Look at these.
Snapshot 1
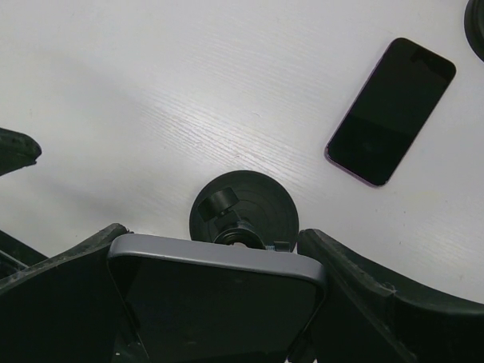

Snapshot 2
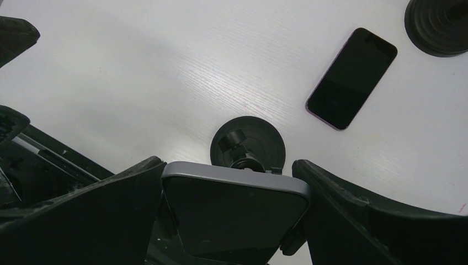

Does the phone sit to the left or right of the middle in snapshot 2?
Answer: Right.
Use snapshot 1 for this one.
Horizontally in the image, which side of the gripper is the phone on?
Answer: Right.
